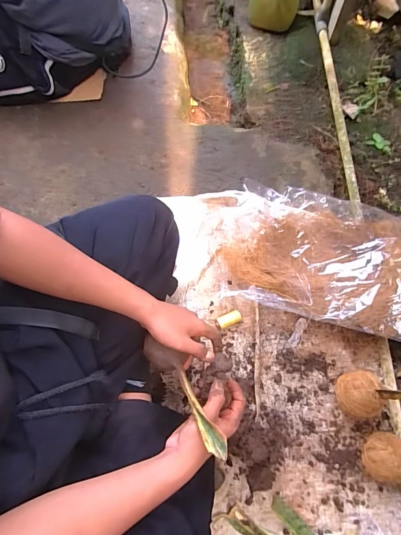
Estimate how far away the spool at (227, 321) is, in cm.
69.3
